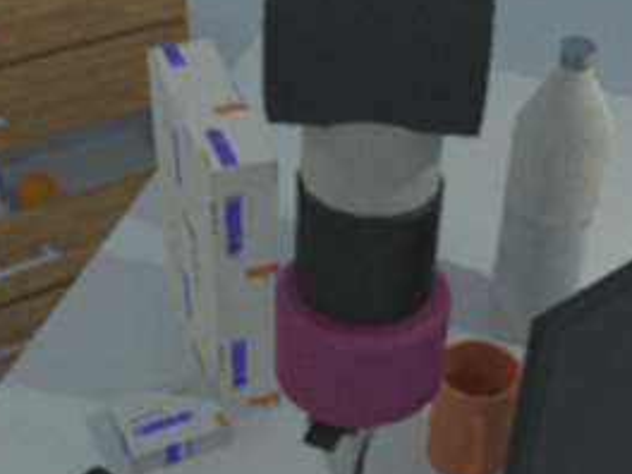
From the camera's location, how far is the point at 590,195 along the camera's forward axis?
108.5 cm

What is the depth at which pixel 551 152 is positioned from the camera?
1.051 m

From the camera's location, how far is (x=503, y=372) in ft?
3.468

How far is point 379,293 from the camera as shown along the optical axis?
55.1 cm

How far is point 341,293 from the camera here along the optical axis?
0.554 m

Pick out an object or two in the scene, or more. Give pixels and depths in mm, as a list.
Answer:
- bottle (551, 195): 1077 mm
- box (219, 223): 976 mm
- mug (472, 417): 1013 mm

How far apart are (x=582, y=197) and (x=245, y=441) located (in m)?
0.367

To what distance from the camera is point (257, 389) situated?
110.6 cm

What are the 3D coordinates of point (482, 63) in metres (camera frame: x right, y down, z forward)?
(0.063, -0.065, 0.472)

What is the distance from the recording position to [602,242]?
1323 millimetres

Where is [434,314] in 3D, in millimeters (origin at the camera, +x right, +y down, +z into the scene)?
(55, 36, 575)

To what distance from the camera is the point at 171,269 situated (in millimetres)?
1202
